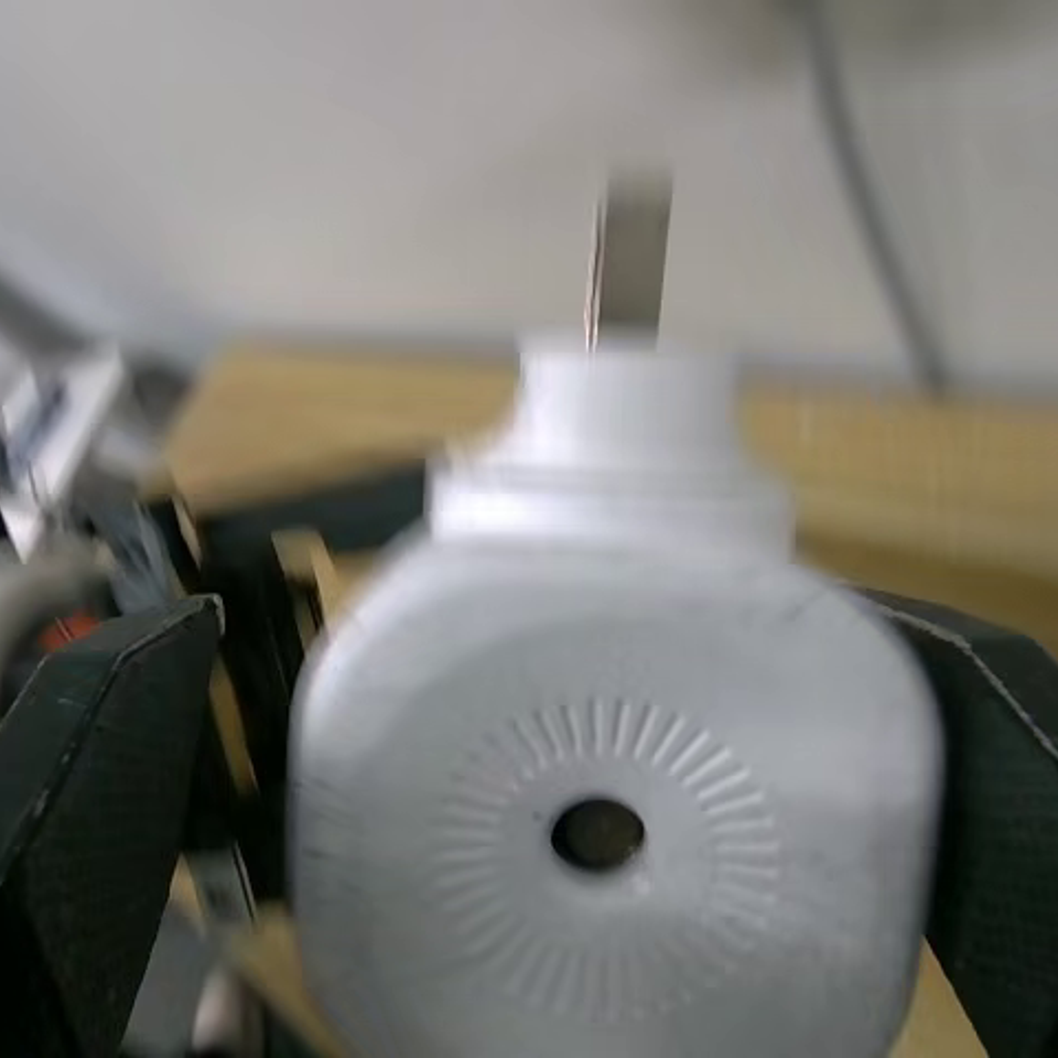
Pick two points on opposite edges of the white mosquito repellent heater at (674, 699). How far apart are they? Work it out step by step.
True size ≈ 5.4 cm
Edges: (298, 699), (931, 699)
Apparent size = 931 − 298 = 633 px
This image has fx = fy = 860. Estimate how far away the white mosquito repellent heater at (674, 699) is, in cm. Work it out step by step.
Depth = focal length × true size ÷ apparent size = 860 × 5.4 ÷ 633 = 7.3 cm
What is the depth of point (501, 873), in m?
0.078
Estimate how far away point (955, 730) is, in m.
0.076
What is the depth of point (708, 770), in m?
0.075
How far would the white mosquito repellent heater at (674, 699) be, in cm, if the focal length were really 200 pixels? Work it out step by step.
Depth = focal length × true size ÷ apparent size = 200 × 5.4 ÷ 633 = 1.7 cm
